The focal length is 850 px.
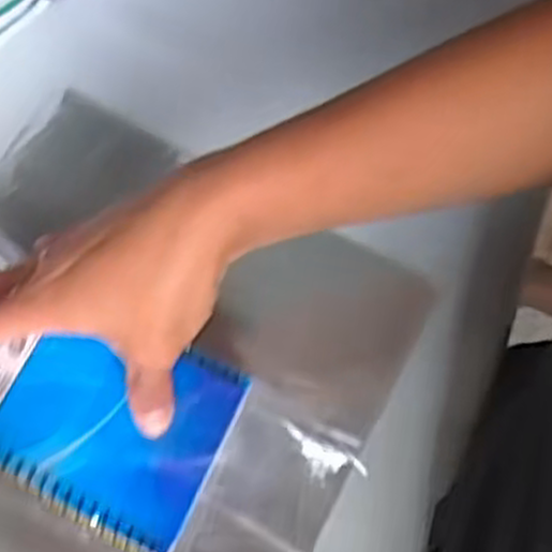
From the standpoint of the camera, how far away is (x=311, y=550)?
44.2 centimetres

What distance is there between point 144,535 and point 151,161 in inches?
8.47

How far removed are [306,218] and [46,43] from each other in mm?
286

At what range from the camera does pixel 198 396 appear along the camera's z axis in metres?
0.40

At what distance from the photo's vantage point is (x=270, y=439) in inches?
18.24

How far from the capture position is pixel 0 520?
43.0 centimetres

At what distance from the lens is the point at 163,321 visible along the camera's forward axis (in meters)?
0.34

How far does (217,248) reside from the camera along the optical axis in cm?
32.5

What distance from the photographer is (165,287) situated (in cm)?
33.2

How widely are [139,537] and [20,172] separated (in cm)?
21.6

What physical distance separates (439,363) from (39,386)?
0.20 metres

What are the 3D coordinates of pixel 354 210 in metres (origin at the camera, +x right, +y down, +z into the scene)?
(0.029, -0.026, 0.331)

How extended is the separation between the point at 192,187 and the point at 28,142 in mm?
208

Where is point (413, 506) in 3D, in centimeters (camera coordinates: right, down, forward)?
(6.5, 11.1, 44.8)

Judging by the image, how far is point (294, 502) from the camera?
451 millimetres

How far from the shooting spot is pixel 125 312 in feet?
1.12

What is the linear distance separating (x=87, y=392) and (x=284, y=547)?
128mm

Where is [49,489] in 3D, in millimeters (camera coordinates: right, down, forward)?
(-100, 93, 382)
